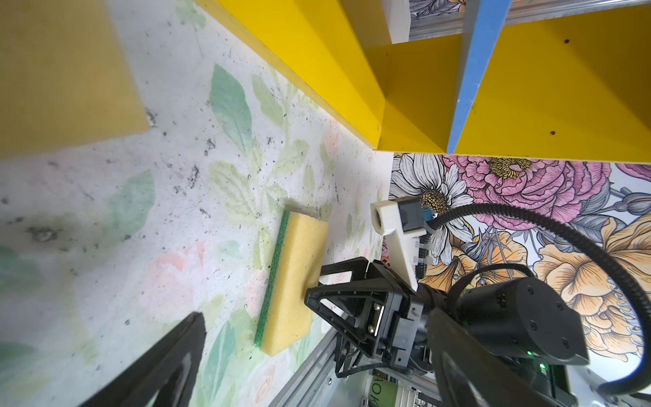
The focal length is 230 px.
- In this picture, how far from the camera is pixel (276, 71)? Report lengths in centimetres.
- It's about 18.5 cm away.
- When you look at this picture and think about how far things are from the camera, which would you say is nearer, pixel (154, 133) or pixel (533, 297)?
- Going with pixel (154, 133).
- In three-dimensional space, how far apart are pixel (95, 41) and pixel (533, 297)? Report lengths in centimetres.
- About 30.5 cm apart.
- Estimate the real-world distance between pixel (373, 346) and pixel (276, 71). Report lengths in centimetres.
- Roughly 24.2 cm in a straight line.
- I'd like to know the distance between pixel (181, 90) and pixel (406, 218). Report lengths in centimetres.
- Roughly 21.1 cm in a straight line.
